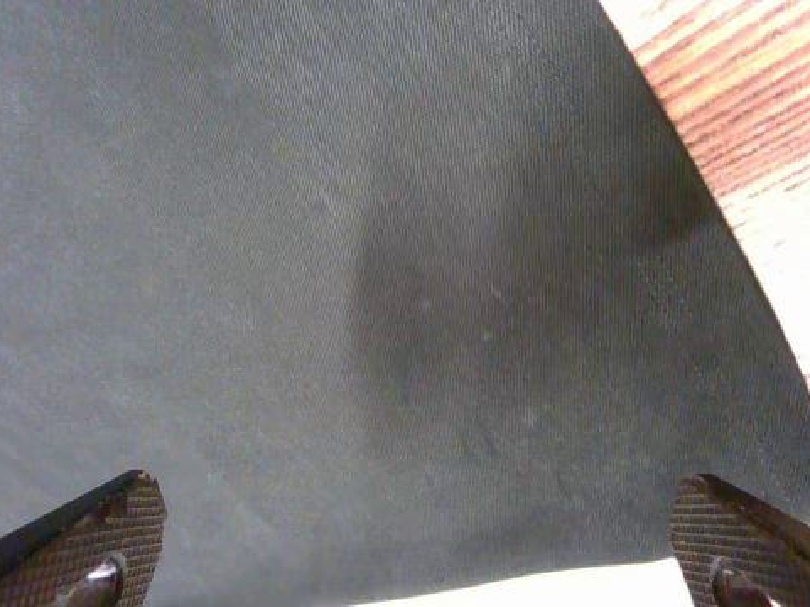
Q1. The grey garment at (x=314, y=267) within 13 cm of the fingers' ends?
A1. yes

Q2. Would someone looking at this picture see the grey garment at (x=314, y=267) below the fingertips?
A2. no

